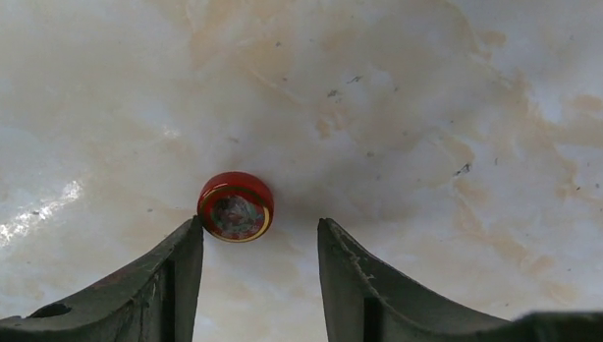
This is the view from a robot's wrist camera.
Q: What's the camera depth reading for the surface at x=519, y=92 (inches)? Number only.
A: 5.2
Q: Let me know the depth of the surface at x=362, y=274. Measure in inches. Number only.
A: 3.7
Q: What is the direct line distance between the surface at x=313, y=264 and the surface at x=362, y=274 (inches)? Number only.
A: 2.9
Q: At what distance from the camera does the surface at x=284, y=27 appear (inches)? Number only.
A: 4.7
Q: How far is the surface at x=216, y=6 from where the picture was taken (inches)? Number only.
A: 4.5
